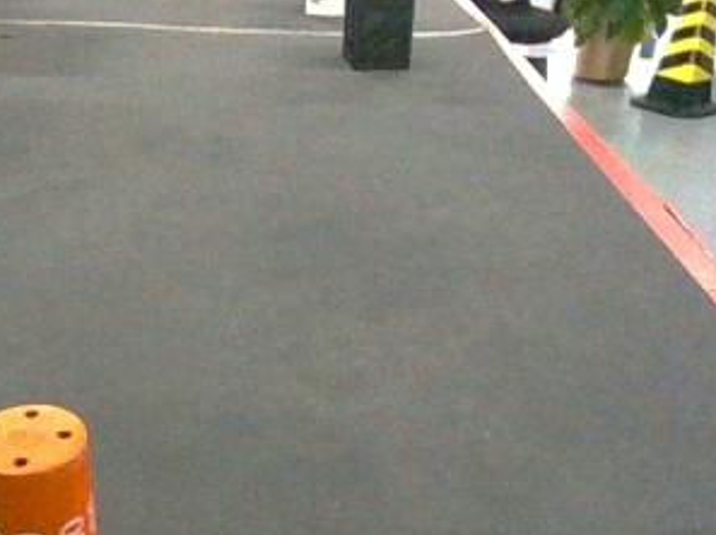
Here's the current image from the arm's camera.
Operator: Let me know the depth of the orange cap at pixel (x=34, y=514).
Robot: The distance between the lens and the orange cap at pixel (x=34, y=514) is 13.3 in.
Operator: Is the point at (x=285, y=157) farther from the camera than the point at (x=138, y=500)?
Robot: yes
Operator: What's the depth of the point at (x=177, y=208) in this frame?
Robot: The estimated depth of the point at (x=177, y=208) from the camera is 32.0 in.
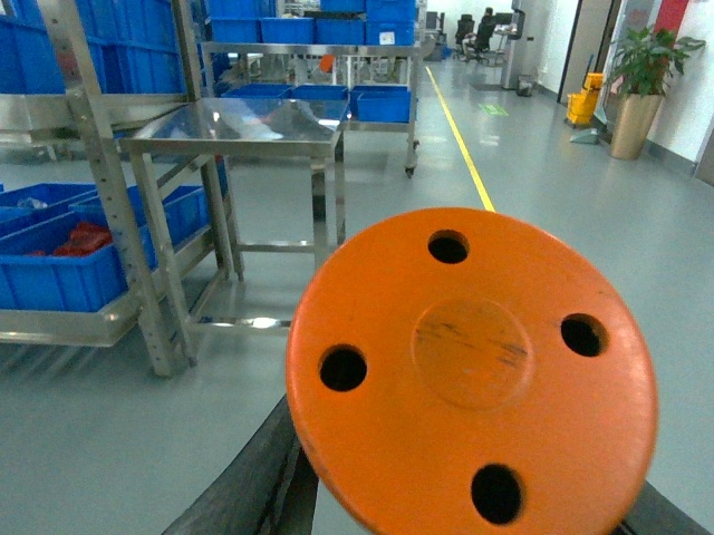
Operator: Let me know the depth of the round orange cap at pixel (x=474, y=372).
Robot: The distance between the lens and the round orange cap at pixel (x=474, y=372) is 3.1 in.
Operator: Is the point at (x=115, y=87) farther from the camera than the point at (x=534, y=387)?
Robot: yes
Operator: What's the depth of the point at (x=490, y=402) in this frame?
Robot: The estimated depth of the point at (x=490, y=402) from the camera is 3.0 in.
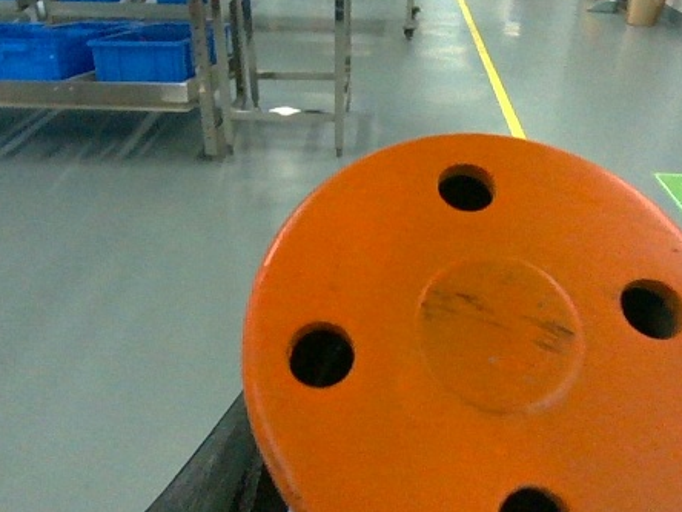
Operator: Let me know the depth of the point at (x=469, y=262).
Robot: The distance between the lens and the point at (x=469, y=262) is 3.4 in.
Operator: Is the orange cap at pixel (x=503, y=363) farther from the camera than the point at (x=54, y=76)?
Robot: no
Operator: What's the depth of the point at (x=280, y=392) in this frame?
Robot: The estimated depth of the point at (x=280, y=392) from the camera is 3.1 in.
